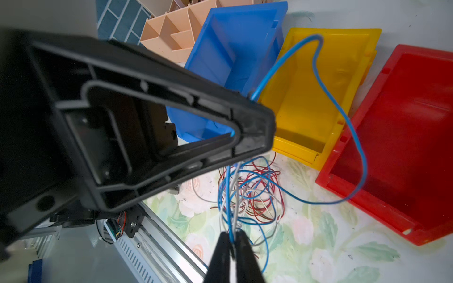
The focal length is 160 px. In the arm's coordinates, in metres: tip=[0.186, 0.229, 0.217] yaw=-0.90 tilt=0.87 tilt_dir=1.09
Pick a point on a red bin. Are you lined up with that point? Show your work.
Red bin: at (404, 122)
Going straight down, the gripper lands at: (282, 214)
Error right in the picture ~ 0.180 m
Error up in the picture ~ 0.123 m
Picture right, in the arm's axes = (cos(yaw), sin(yaw)) = (cos(-0.90), sin(-0.90)) = (0.622, -0.783)
Picture up, in the arm's axes = (-sin(yaw), cos(yaw)) = (0.783, 0.622)
Move = error right * picture right + error up * picture up = 0.180 * (0.622, -0.783) + 0.123 * (0.783, 0.622) = (0.208, -0.064) m
Target = tip + move = (0.186, 0.229) + (0.208, -0.064) = (0.394, 0.165) m
Length of the move = sqrt(0.208**2 + (-0.064)**2) = 0.218 m
Lined up (within 0.02 m)? 0.218 >= 0.02, so no
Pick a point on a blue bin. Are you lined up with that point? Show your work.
Blue bin: at (235, 48)
Going straight down, the gripper lands at: (282, 214)
Error right in the picture ~ -0.066 m
Error up in the picture ~ 0.323 m
Picture right, in the arm's axes = (cos(yaw), sin(yaw)) = (cos(-0.90), sin(-0.90)) = (0.622, -0.783)
Picture up, in the arm's axes = (-sin(yaw), cos(yaw)) = (0.783, 0.622)
Move = error right * picture right + error up * picture up = -0.066 * (0.622, -0.783) + 0.323 * (0.783, 0.622) = (0.212, 0.253) m
Target = tip + move = (0.186, 0.229) + (0.212, 0.253) = (0.398, 0.482) m
Length of the move = sqrt(0.212**2 + 0.253**2) = 0.330 m
Lined up (within 0.02 m)? 0.330 >= 0.02, so no
